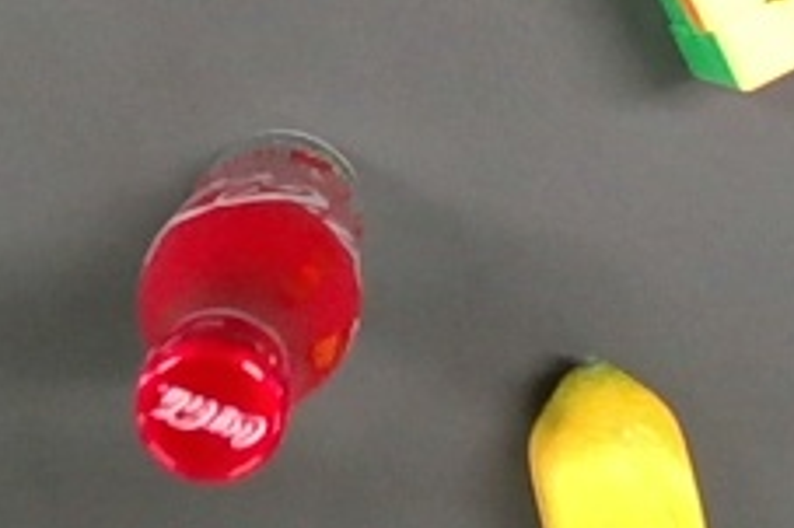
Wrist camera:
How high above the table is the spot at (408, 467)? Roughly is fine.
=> Approx. 0 cm
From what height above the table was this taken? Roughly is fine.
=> Approx. 42 cm
